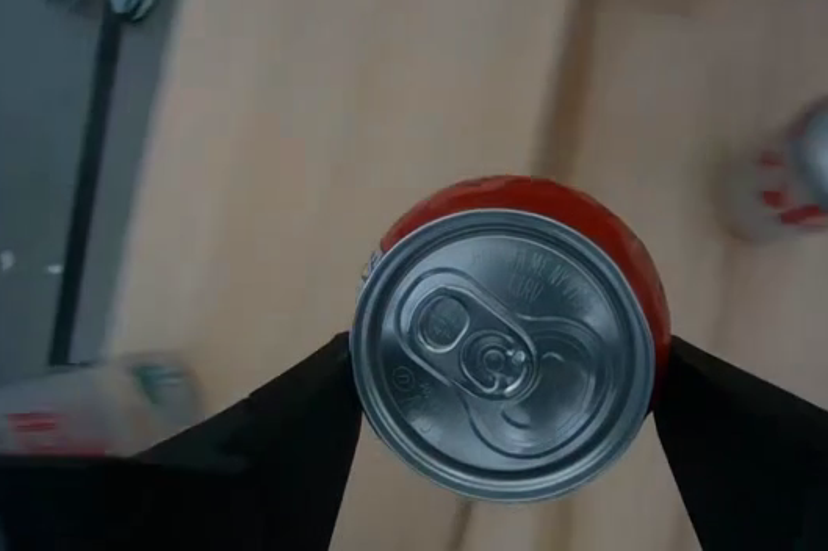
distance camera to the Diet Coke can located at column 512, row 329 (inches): 3
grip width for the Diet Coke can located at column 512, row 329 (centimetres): 5
